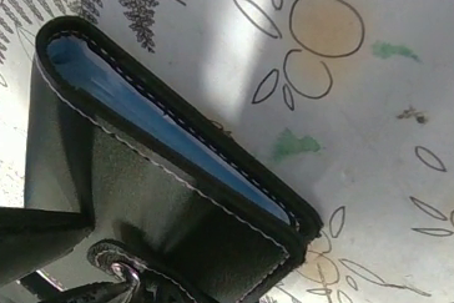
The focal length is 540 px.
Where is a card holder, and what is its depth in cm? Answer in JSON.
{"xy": [132, 162], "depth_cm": 11.9}
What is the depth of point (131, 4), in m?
0.110
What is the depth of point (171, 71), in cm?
11.6
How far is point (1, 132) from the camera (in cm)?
19.0
